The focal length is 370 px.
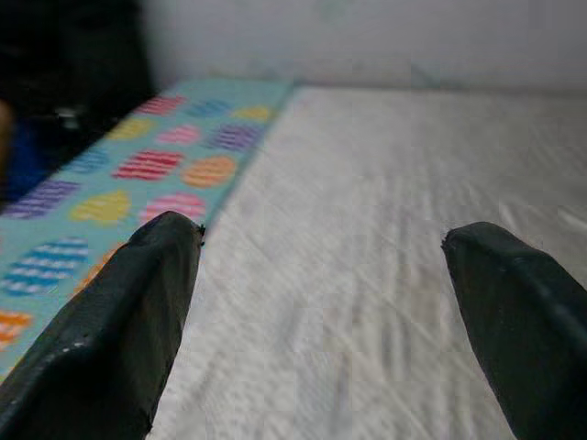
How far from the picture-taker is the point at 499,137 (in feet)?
3.11

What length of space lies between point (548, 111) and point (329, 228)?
2.687ft

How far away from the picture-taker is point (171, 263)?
79 mm

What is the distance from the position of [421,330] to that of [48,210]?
757 mm

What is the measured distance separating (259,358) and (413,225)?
36.9cm

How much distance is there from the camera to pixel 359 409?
43.2 centimetres

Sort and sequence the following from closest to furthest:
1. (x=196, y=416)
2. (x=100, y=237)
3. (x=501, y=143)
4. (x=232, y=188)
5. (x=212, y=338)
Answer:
(x=196, y=416)
(x=212, y=338)
(x=100, y=237)
(x=232, y=188)
(x=501, y=143)

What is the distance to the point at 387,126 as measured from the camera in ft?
3.34

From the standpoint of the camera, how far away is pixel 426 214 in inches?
27.99

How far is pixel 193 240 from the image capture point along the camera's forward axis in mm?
96

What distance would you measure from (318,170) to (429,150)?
0.28 m

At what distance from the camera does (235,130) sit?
1.03 m

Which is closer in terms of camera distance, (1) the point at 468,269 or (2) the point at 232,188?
(1) the point at 468,269

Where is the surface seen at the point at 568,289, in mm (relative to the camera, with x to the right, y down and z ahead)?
(48, 13, 66)

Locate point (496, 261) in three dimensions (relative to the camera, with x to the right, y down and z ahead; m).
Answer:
(0.043, 0.010, 0.079)

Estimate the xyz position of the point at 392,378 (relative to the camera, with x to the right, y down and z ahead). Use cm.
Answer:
(12.0, 19.9, 46.0)

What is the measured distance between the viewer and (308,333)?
51.6 cm

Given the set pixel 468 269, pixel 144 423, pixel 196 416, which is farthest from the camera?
pixel 196 416

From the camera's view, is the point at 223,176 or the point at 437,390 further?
the point at 223,176

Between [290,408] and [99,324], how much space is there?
0.43 m

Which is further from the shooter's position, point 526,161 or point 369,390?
point 526,161

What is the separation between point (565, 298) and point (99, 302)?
0.08 metres

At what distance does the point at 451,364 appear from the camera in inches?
18.52
